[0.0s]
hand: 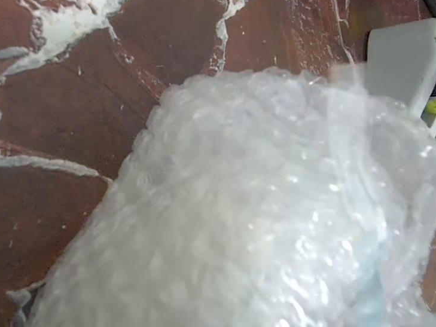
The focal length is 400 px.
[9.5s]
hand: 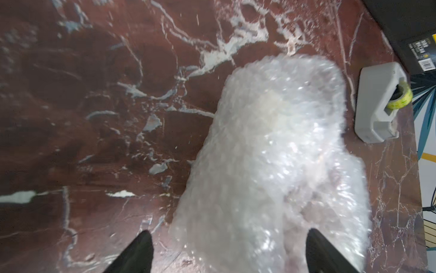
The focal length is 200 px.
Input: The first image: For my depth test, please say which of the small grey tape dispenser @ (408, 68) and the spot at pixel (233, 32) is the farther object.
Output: small grey tape dispenser @ (408, 68)
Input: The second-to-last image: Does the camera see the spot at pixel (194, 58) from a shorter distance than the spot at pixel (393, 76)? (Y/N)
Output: Y
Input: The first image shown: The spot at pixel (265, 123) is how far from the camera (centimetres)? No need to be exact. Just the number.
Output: 11
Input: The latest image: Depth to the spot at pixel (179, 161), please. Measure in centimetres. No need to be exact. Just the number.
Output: 16
